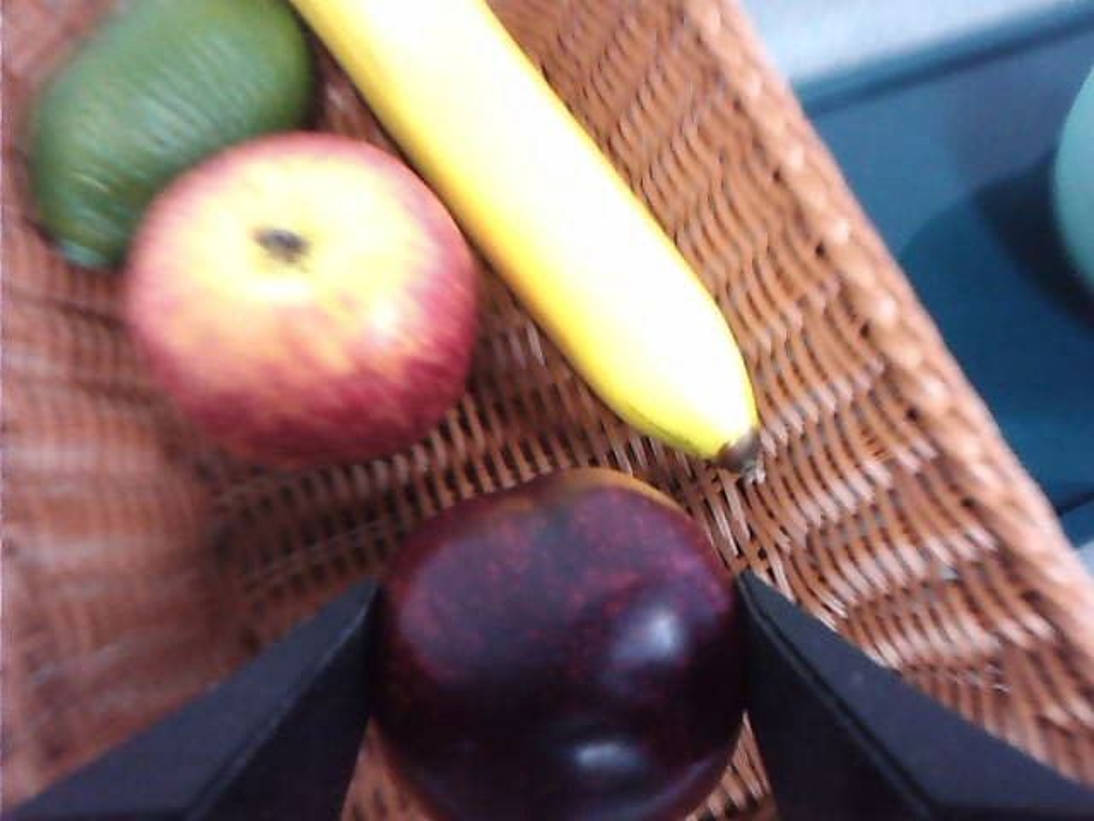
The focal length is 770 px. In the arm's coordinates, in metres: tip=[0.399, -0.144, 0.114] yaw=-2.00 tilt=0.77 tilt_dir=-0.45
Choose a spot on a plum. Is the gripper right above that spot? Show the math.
Plum: pixel (563, 642)
Spot straight below the gripper: (565, 598)
Gap right in the picture ≈ 0.000 m
Gap up in the picture ≈ -0.009 m
Picture right, in the arm's axes = (cos(yaw), sin(yaw)) = (cos(-2.00), sin(-2.00)) = (-0.416, -0.909)
Picture up, in the arm's axes = (-sin(yaw), cos(yaw)) = (0.909, -0.416)
Move = gap right · picture right + gap up · picture up = 0.000 · (-0.416, -0.909) + (-0.009) · (0.909, -0.416) = (-0.008, 0.004) m
New position = tip + move = (0.399, -0.144) + (-0.008, 0.004) = (0.391, -0.140) m
Length of the move = √((-0.008)² + 0.004²) = 0.009 m
Lined up (within 0.02 m)? 0.009 < 0.02, so yes
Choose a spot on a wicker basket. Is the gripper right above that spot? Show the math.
Wicker basket: pixel (855, 430)
Spot straight below the gripper: (565, 598)
Gap right in the picture ≈ 0.066 m
Gap up in the picture ≈ 0.042 m
Picture right, in the arm's axes = (cos(yaw), sin(yaw)) = (cos(-2.00), sin(-2.00)) = (-0.416, -0.909)
Picture up, in the arm's axes = (-sin(yaw), cos(yaw)) = (0.909, -0.416)
Move = gap right · picture right + gap up · picture up = 0.066 · (-0.416, -0.909) + 0.042 · (0.909, -0.416) = (0.011, -0.077) m
New position = tip + move = (0.399, -0.144) + (0.011, -0.077) = (0.410, -0.221) m
Length of the move = √(0.011² + (-0.077)²) = 0.078 m
Lined up (within 0.02 m)? 0.078 ≥ 0.02, so no
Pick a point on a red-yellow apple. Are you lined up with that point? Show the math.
Red-yellow apple: pixel (299, 291)
Spot straight below the gripper: (565, 598)
Gap right in the picture ≈ -0.048 m
Gap up in the picture ≈ 0.056 m
Picture right, in the arm's axes = (cos(yaw), sin(yaw)) = (cos(-2.00), sin(-2.00)) = (-0.416, -0.909)
Picture up, in the arm's axes = (-sin(yaw), cos(yaw)) = (0.909, -0.416)
Move = gap right · picture right + gap up · picture up = -0.048 · (-0.416, -0.909) + 0.056 · (0.909, -0.416) = (0.071, 0.020) m
New position = tip + move = (0.399, -0.144) + (0.071, 0.020) = (0.470, -0.124) m
Length of the move = √(0.071² + 0.020²) = 0.074 m
Lined up (within 0.02 m)? 0.074 ≥ 0.02, so no
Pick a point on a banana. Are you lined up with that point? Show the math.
Banana: pixel (547, 240)
Spot straight below the gripper: (565, 598)
Gap right in the picture ≈ -0.003 m
Gap up in the picture ≈ 0.088 m
Picture right, in the arm's axes = (cos(yaw), sin(yaw)) = (cos(-2.00), sin(-2.00)) = (-0.416, -0.909)
Picture up, in the arm's axes = (-sin(yaw), cos(yaw)) = (0.909, -0.416)
Move = gap right · picture right + gap up · picture up = -0.003 · (-0.416, -0.909) + 0.088 · (0.909, -0.416) = (0.081, -0.034) m
New position = tip + move = (0.399, -0.144) + (0.081, -0.034) = (0.480, -0.178) m
Length of the move = √(0.081² + (-0.034)²) = 0.088 m
Lined up (within 0.02 m)? 0.088 ≥ 0.02, so no
